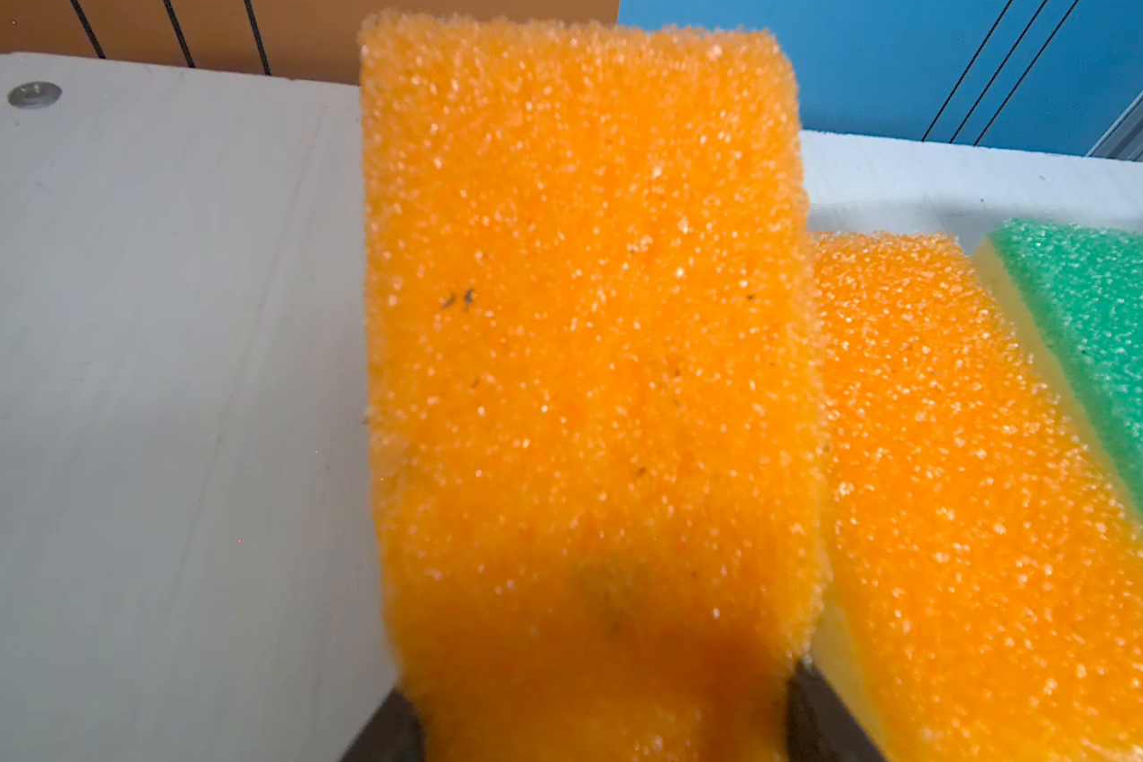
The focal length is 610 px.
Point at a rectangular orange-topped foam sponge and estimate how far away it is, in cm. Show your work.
Position in the image: (600, 417)
Opposite edges: (372, 449), (823, 437)
Size in the image = sqrt((823 - 372)**2 + (449 - 437)**2) = 451 px
Real size ~ 6.3 cm
Distance = focal length * real size / size in the image = 610 * 6.3 / 451 = 8.5 cm
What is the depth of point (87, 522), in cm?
11.1
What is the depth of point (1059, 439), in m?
0.132
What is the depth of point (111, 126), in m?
0.170
